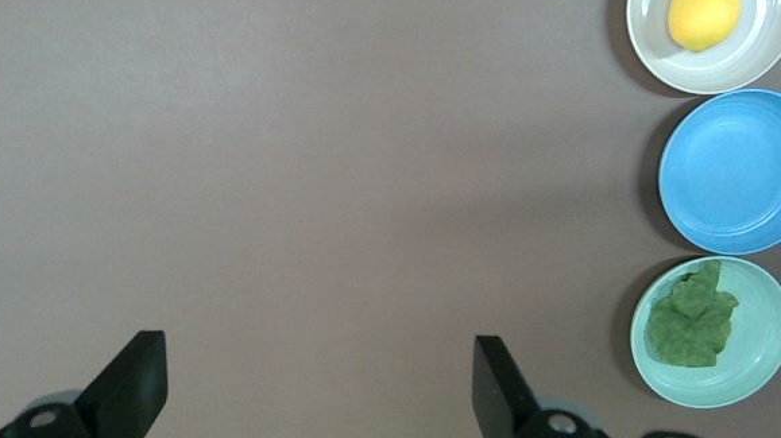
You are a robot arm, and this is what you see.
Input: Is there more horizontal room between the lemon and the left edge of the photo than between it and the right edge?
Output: yes
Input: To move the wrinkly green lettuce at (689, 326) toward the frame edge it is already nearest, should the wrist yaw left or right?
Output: left
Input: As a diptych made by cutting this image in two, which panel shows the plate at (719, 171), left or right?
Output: right
